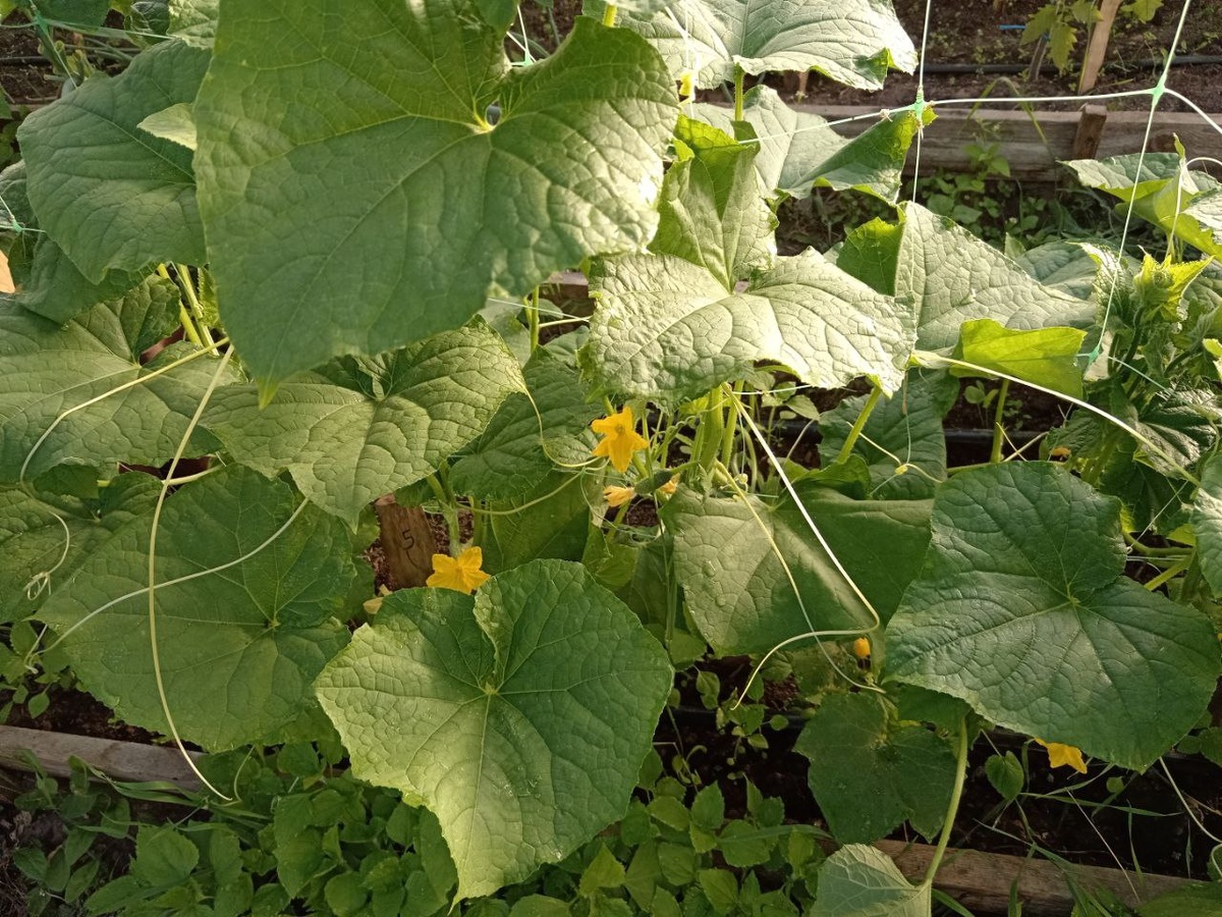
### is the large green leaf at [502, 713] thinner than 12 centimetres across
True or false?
False.

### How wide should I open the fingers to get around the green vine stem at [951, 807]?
Around 0.6 centimetres across.

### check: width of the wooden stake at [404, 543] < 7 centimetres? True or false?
True.

